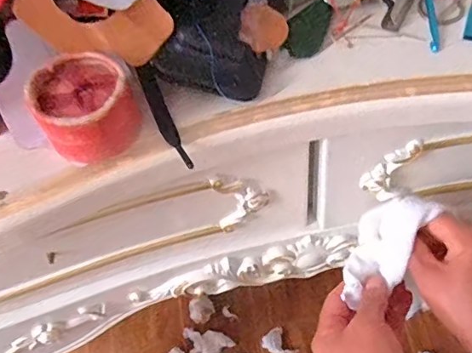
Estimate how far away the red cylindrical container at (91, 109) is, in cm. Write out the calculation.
Edges: (28, 108), (140, 108)
Real size ≈ 6.3 cm
Size in the image = 140 − 28 = 112 px
Focal length ≈ 500 px
Distance from the camera = focal length × real size ÷ size in the image = 500 × 6.3 ÷ 112 = 28.1 cm
